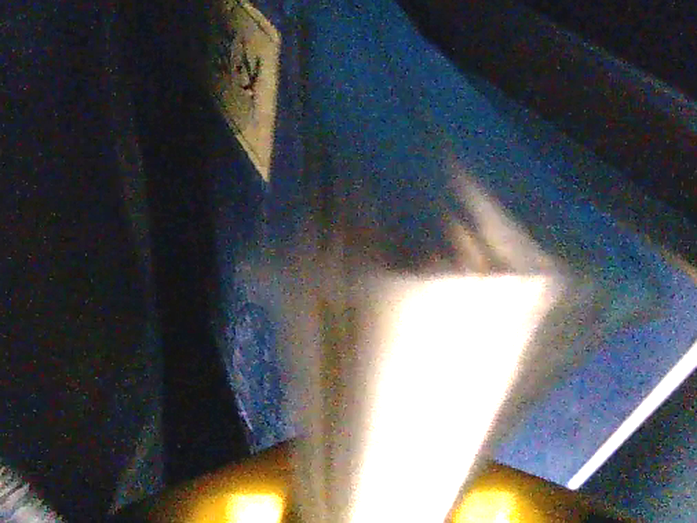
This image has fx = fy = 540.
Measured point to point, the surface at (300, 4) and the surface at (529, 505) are 3.5 inches apart.
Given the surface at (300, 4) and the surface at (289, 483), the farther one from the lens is the surface at (300, 4).
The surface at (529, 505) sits 2.7 inches from the camera.
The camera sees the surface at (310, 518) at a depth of 2.5 inches.
